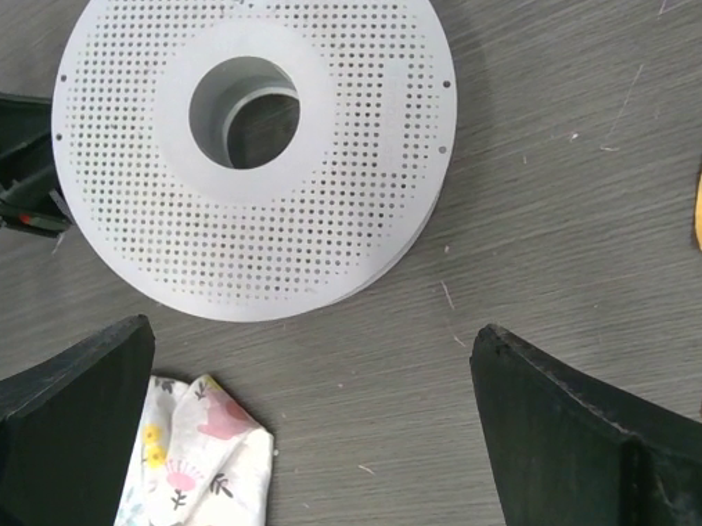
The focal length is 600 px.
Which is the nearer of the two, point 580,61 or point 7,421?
point 7,421

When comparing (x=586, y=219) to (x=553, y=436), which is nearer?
(x=553, y=436)

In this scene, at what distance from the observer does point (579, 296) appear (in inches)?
12.11

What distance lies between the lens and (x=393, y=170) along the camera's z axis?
270 millimetres

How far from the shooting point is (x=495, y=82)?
0.33 m

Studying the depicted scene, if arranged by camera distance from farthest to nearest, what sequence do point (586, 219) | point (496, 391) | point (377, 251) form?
point (586, 219)
point (377, 251)
point (496, 391)

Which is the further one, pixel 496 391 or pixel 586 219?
pixel 586 219

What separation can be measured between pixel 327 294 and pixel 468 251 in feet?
0.32

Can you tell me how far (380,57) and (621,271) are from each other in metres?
0.16

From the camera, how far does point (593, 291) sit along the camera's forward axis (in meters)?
0.30

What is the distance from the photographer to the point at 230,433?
36.4cm

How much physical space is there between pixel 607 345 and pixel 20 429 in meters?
0.28

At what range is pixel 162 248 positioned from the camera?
0.929 ft

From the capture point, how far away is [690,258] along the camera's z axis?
28.9 cm

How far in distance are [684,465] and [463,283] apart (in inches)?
10.50

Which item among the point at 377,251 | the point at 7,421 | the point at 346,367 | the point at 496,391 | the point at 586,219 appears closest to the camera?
the point at 7,421

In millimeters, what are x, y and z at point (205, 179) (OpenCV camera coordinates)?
(-70, -40, 283)

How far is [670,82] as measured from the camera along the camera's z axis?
29.3cm

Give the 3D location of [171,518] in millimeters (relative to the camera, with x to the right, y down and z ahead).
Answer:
(-109, 155, 356)

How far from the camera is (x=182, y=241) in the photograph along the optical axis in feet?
0.93

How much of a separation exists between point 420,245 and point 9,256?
13.98 inches

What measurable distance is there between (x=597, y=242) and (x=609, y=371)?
6.4cm

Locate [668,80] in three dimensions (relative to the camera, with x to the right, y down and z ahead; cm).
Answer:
(15.2, -8.7, 29.4)
